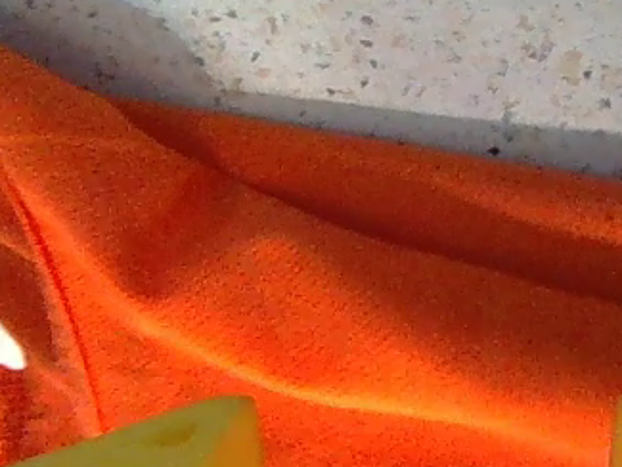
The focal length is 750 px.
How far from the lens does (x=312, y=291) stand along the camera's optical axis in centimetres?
13.7

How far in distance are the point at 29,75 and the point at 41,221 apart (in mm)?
33

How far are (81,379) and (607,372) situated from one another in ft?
0.447

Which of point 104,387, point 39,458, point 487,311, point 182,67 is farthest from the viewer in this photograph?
point 104,387

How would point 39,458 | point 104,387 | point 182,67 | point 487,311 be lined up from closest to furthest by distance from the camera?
1. point 39,458
2. point 487,311
3. point 182,67
4. point 104,387

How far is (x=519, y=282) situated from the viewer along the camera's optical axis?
0.122 m

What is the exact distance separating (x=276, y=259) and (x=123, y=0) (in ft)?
0.251

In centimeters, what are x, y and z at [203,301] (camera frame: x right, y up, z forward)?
(-2.0, -1.3, 15.0)

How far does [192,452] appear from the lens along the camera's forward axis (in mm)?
80

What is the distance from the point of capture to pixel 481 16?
0.399 feet

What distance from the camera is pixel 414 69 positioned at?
0.134 meters

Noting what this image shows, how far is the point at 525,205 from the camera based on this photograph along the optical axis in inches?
4.86

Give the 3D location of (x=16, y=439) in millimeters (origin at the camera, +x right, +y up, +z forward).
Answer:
(-91, -64, 258)

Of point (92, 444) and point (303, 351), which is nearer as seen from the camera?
point (92, 444)

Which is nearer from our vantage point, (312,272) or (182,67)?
(312,272)

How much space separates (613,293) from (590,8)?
0.046 metres

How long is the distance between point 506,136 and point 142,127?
0.086m

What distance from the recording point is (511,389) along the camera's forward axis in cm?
11.6

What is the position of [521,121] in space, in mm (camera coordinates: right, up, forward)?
(36, 19, 125)

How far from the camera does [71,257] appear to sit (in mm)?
176

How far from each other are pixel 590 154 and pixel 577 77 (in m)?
0.013

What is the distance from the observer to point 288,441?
6.43 inches

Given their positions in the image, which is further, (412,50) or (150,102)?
(150,102)
